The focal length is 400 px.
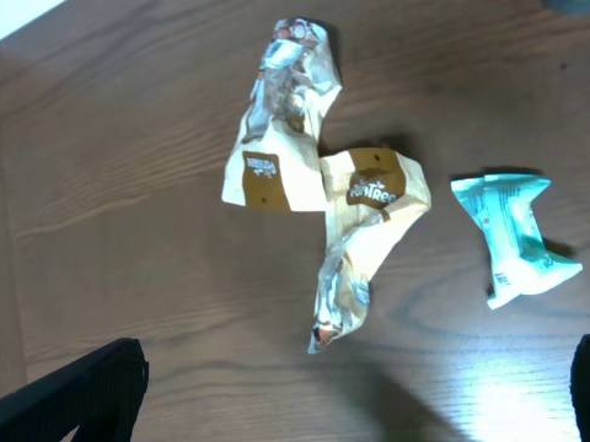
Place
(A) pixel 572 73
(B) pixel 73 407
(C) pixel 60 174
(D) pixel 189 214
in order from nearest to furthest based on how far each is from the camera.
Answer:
(B) pixel 73 407, (A) pixel 572 73, (D) pixel 189 214, (C) pixel 60 174

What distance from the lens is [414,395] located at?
0.40 metres

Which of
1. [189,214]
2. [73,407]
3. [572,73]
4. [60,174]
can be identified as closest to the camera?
[73,407]

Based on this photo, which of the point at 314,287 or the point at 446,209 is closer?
the point at 446,209

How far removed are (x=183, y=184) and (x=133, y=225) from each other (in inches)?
3.90

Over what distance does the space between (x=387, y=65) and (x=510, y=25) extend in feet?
0.42

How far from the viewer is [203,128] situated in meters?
0.53

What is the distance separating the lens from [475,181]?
37.2 centimetres

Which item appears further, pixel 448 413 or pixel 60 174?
pixel 60 174

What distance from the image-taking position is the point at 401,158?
350 mm

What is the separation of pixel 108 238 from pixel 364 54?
0.43 metres

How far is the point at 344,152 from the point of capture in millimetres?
413

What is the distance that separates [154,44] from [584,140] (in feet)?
1.79

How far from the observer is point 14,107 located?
0.70m

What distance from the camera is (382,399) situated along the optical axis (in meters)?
0.41

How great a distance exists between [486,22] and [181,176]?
402 millimetres

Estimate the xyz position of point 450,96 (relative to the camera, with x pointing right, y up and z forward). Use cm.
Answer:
(16.1, 12.9, 39.8)

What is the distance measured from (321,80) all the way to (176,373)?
0.40m

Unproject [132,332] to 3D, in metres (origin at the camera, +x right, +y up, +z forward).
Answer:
(-0.219, -0.151, 0.564)

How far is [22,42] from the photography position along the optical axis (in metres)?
0.70

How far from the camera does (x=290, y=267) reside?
466mm

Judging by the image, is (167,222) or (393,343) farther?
(167,222)

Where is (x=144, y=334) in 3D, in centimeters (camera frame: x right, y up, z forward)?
(-19.9, -15.2, 55.4)
